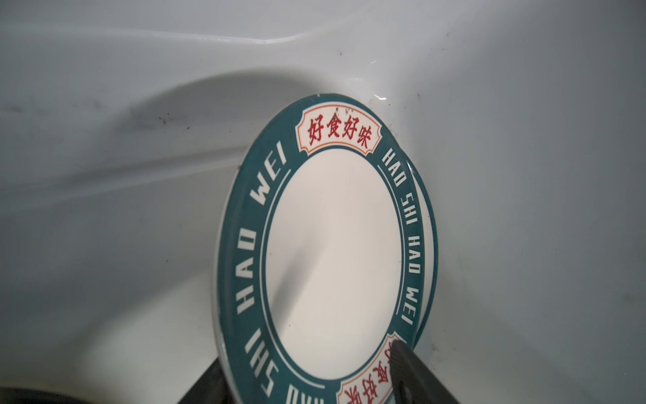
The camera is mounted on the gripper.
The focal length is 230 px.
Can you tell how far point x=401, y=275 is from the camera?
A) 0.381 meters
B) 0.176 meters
B) 0.176 meters
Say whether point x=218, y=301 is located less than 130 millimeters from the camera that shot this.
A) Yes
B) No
A) Yes
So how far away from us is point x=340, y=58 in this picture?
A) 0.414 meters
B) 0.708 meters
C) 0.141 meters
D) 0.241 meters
C) 0.141 meters
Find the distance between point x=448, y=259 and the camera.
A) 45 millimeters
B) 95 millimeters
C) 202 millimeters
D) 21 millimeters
C) 202 millimeters
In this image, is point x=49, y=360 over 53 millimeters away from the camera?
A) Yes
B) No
A) Yes
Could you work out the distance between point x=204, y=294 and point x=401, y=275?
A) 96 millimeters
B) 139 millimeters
B) 139 millimeters
